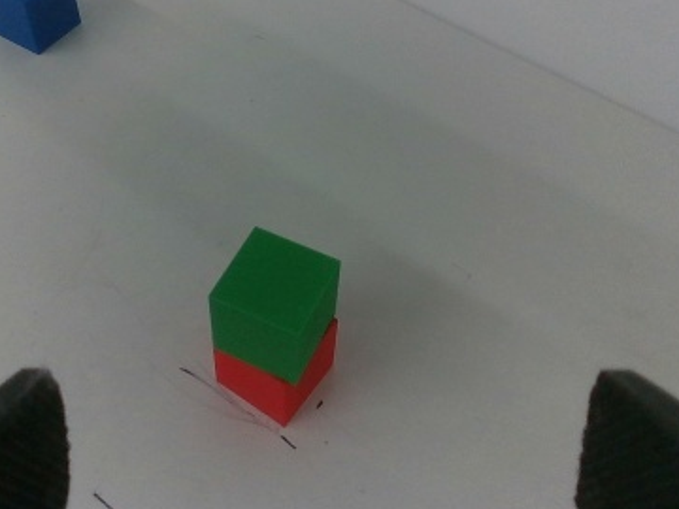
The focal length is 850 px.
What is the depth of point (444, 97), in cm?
65.4
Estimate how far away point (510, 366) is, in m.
0.505
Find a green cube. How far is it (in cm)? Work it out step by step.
Location: (272, 300)
Endpoints: (246, 360), (300, 246)
Span in the image = √((300 - 246)² + (360 - 246)²) = 126 px
Real span ≈ 6.7 cm
Depth = focal length × real span / span in the image = 850 × 6.7 / 126 = 45.2 cm
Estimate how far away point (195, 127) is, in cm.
62.7
